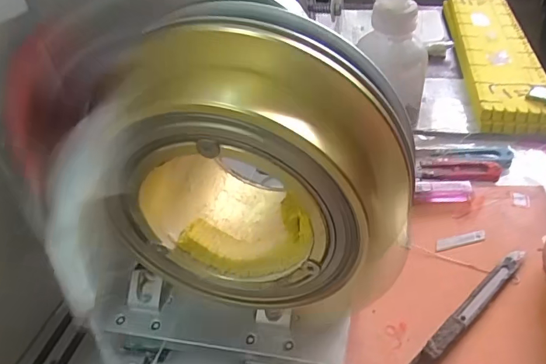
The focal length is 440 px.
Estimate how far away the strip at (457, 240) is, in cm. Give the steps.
Edge pixels: (435, 246), (485, 234)
Actual size ≈ 3.8 cm
Size in the image = √((485 - 435)² + (246 - 234)²) = 51 px
Depth = focal length × actual size / size in the image = 440 × 3.8 / 51 = 32.8 cm
